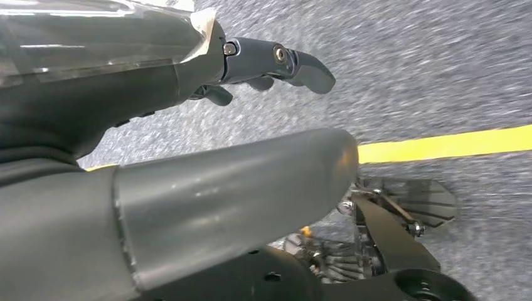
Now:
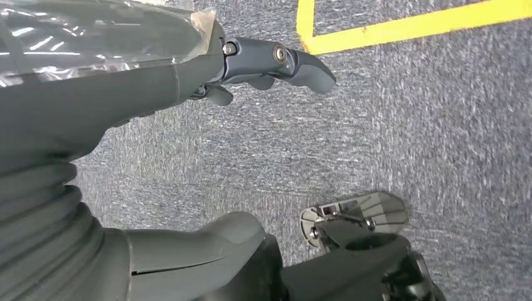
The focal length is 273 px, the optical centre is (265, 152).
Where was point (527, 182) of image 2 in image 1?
out of view
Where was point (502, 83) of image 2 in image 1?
out of view
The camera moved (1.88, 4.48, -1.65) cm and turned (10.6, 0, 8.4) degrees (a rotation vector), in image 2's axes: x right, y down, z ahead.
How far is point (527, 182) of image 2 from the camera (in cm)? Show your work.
In image 1: out of view, so can't triangulate
Depth ≈ 34.9 cm
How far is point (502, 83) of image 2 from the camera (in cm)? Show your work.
In image 1: out of view, so can't triangulate
Depth ≈ 36.2 cm
